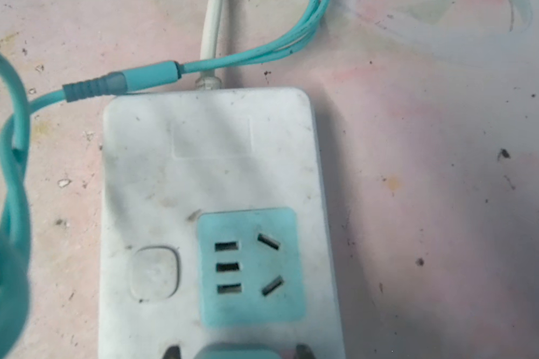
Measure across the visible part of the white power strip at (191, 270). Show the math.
Physical span ≈ 7.6 cm
Endpoints: (100, 282), (330, 254)
Span in pixels = √((330 - 100)² + (282 - 254)²) = 232 px
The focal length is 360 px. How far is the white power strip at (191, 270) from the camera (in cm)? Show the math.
Distance from the camera = focal length · physical span / span in pixels = 360 · 7.6 / 232 = 11.8 cm
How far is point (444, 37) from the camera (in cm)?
18.0
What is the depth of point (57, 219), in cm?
14.9
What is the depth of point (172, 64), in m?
0.14
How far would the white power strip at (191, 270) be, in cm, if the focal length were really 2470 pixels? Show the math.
Distance from the camera = focal length · physical span / span in pixels = 2470 · 7.6 / 232 = 80.9 cm
